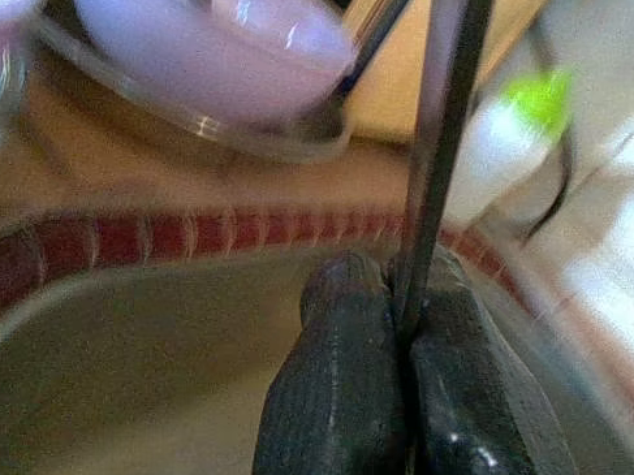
How far away from the viewer does the surface at (182, 26) sit?
1. 191 millimeters
2. 387 millimeters
3. 94 millimeters
4. 783 millimeters

1.

What's the camera depth reading for the surface at (160, 204)?
1. 199 millimeters
2. 102 millimeters

1.

please estimate depth for the surface at (341, 133)
1. 139 millimeters
2. 265 millimeters

2.

Could you estimate how far the surface at (69, 106) is from the camera?
1. 209 millimeters
2. 335 millimeters

1.

What's the distance from my viewpoint to the surface at (9, 198)?
1. 45 millimeters
2. 85 millimeters
3. 161 millimeters
4. 303 millimeters

3.

